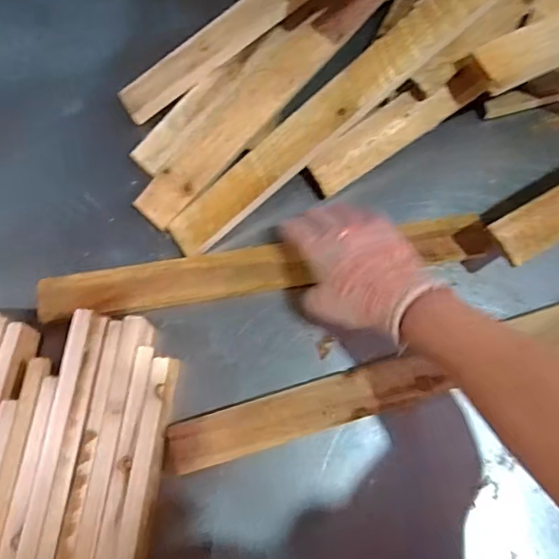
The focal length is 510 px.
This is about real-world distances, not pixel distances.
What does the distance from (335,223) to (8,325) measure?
344 mm

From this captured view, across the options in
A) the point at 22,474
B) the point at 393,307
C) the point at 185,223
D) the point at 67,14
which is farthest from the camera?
the point at 67,14

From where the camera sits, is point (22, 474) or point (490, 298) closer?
point (22, 474)

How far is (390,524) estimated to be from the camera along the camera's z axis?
534 millimetres

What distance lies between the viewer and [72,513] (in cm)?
46.1

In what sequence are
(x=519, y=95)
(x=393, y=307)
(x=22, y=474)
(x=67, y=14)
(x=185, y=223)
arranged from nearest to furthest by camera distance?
1. (x=393, y=307)
2. (x=22, y=474)
3. (x=185, y=223)
4. (x=519, y=95)
5. (x=67, y=14)

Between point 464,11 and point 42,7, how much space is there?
56.1 cm

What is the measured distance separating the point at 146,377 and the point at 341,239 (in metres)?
0.229

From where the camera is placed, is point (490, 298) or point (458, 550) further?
point (490, 298)

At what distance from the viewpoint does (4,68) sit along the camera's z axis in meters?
0.669

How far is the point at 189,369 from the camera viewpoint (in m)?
0.551

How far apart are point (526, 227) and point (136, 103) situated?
1.528 ft

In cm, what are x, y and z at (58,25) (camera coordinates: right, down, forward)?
(-30.6, -35.1, 69.8)

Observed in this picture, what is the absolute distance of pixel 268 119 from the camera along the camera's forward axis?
1.952 feet

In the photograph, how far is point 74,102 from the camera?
0.657 meters

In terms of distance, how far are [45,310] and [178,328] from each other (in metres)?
0.142

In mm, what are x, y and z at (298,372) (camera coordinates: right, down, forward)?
(21, 100, 553)

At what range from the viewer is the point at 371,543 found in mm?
532

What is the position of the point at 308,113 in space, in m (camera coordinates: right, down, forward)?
(0.032, -0.184, 0.564)

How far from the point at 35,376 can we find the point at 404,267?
0.366m

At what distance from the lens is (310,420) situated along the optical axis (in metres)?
0.515

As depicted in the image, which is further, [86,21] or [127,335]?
[86,21]

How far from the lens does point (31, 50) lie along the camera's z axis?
2.243ft
